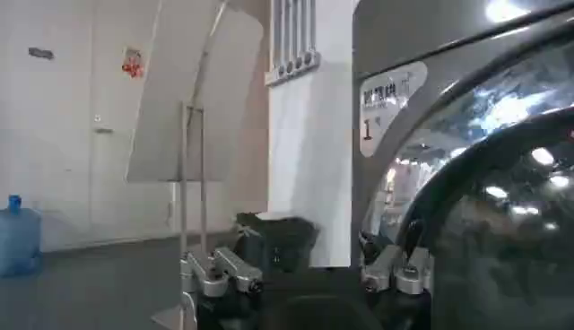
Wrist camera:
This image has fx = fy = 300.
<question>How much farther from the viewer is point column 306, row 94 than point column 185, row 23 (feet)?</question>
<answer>approx. 2.7 feet</answer>
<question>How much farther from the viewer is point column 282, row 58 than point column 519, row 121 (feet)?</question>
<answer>approx. 6.7 feet</answer>
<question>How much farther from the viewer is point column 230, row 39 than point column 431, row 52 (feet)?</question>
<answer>approx. 4.0 feet</answer>
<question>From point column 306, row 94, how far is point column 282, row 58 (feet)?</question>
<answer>approx. 1.3 feet</answer>
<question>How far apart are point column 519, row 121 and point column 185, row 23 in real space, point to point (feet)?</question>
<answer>approx. 4.7 feet</answer>
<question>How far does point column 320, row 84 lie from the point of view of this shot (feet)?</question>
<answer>approx. 6.8 feet</answer>
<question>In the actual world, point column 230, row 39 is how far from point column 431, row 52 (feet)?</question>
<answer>approx. 4.8 feet</answer>
